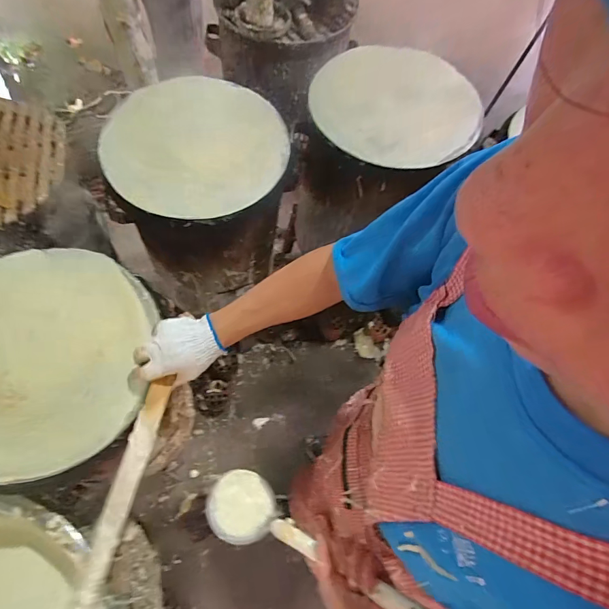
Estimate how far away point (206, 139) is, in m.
0.787
